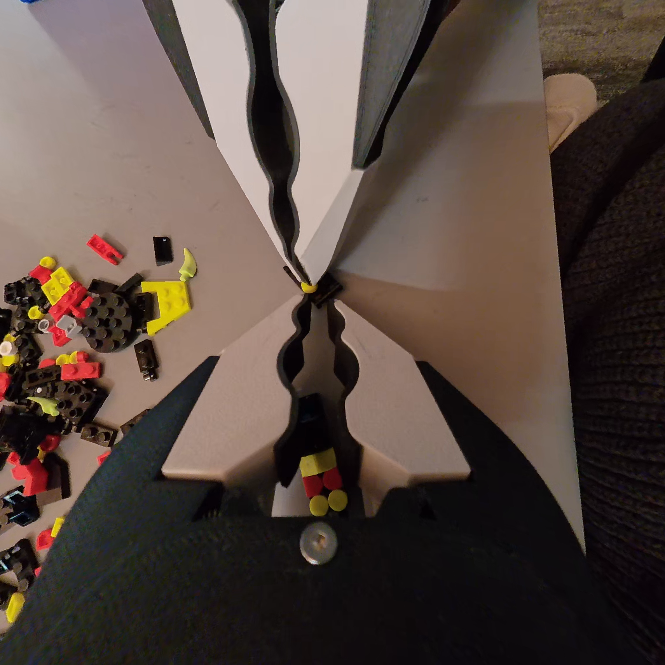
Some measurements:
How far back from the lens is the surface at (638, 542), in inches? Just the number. 3.9
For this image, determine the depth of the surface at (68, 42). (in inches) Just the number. 8.8
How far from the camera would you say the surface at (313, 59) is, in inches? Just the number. 3.0
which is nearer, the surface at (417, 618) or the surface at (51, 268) surface at (417, 618)
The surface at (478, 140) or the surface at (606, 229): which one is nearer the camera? surface at (606, 229)
